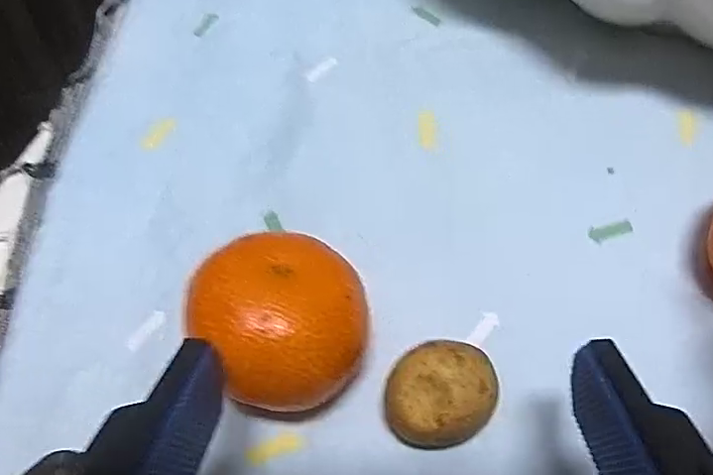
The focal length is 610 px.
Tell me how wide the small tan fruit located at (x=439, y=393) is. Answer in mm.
26 mm
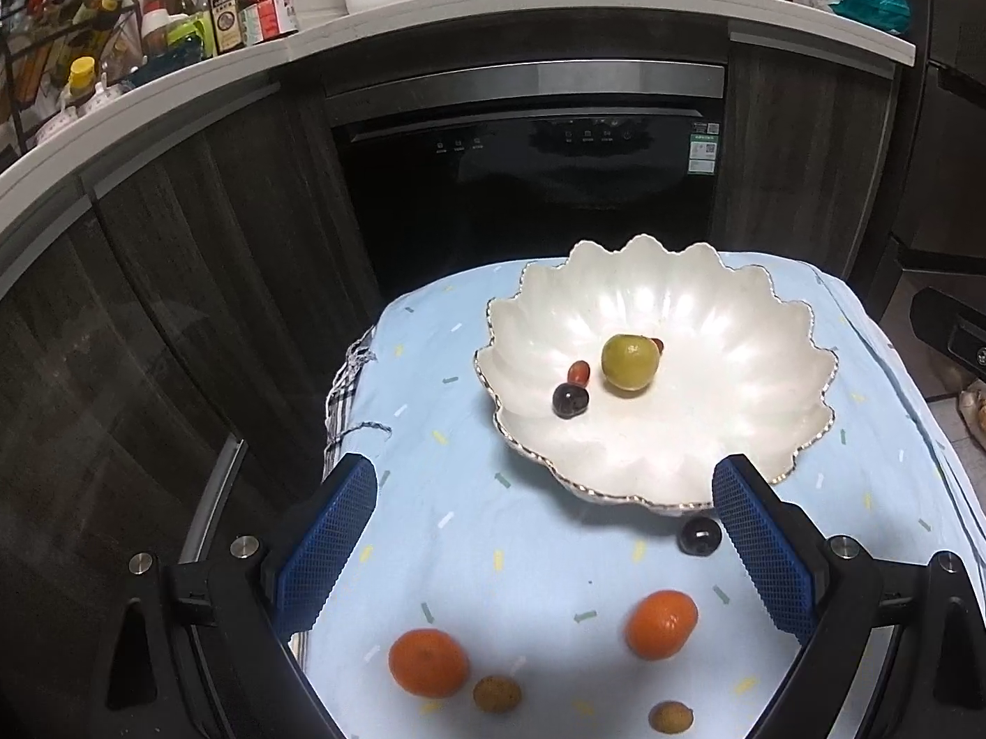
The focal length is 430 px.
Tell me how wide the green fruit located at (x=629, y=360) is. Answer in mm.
46 mm
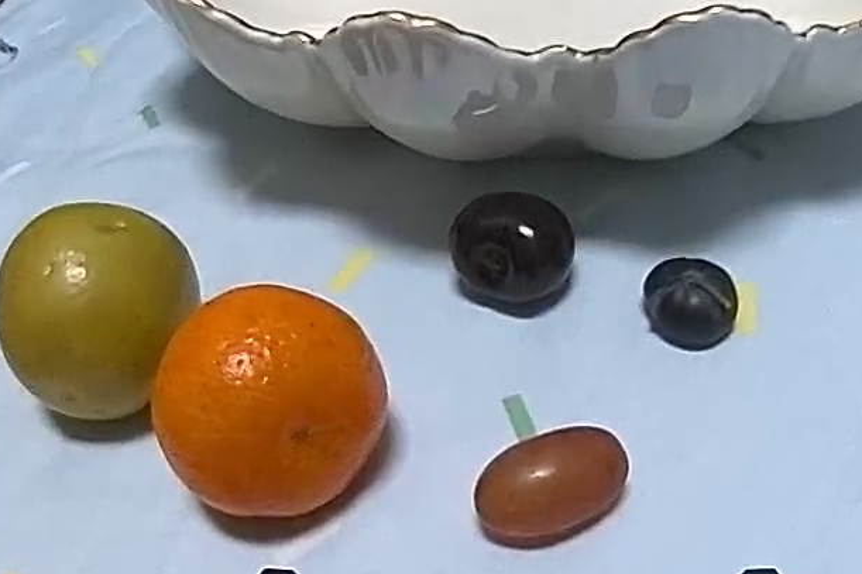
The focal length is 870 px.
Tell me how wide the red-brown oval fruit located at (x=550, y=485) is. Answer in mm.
19 mm
